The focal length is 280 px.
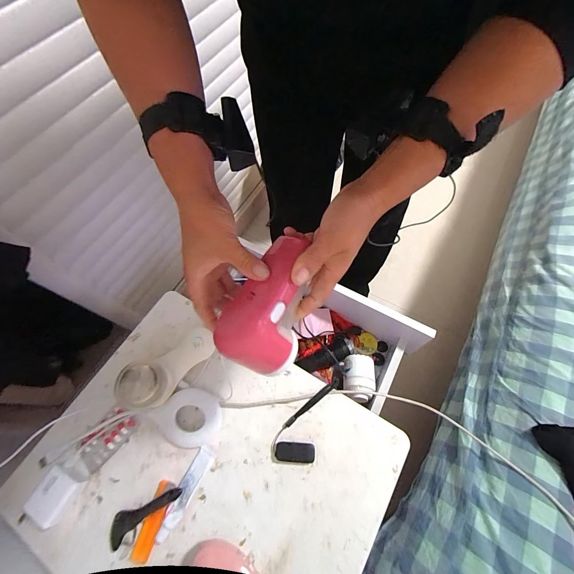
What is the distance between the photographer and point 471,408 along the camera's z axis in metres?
0.453

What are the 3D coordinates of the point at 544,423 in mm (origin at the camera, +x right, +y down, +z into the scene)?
(362, 191, 390)

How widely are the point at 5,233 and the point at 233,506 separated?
1.770 ft

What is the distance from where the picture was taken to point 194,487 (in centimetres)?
37.7

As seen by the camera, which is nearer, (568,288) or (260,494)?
(260,494)

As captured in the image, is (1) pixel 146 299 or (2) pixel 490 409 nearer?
(2) pixel 490 409

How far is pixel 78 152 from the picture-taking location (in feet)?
1.644

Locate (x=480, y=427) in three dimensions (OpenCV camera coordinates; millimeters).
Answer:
(296, 215, 426)

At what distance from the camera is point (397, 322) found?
533 mm

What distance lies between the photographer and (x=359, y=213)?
0.240 m

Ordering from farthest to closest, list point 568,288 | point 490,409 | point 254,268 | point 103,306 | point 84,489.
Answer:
1. point 103,306
2. point 568,288
3. point 490,409
4. point 84,489
5. point 254,268

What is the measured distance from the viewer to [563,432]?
37.7 cm

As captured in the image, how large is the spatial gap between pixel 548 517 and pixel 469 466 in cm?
8.7

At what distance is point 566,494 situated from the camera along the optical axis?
1.152 ft

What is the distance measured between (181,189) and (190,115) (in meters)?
0.071

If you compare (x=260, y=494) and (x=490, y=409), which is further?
(x=490, y=409)

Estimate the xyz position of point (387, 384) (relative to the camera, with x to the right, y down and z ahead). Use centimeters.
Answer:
(18.7, 18.1, 51.5)

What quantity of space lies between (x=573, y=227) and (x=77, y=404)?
36.92 inches

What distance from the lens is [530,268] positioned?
0.541 metres

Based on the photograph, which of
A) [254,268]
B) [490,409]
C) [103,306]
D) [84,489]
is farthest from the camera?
[103,306]

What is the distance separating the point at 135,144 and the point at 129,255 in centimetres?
26.8

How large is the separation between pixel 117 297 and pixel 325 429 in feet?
2.014

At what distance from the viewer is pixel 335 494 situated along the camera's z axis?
37.4 centimetres
